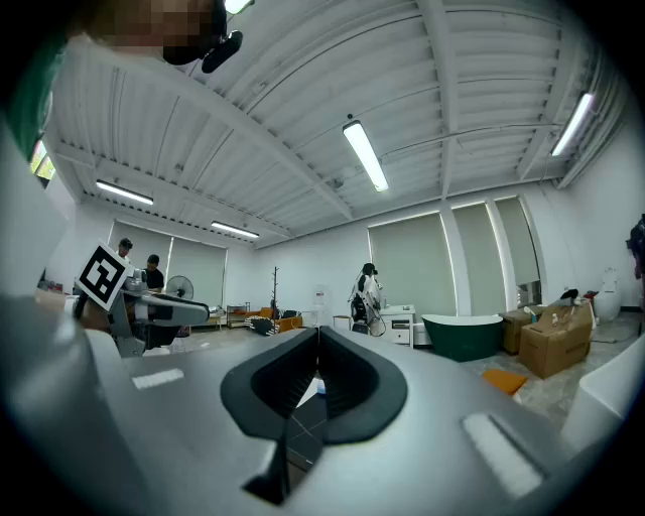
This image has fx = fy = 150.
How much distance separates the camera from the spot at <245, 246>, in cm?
That's 491.9 cm.
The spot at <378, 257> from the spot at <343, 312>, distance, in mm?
Somewhere around 1375 mm.
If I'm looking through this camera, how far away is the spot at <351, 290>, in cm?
The spot at <351, 290> sits about 311.4 cm away.
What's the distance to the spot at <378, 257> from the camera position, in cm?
Approximately 299.9 cm.
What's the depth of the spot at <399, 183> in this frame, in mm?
Depth: 2292 mm.
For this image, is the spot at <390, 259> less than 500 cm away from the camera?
Yep.
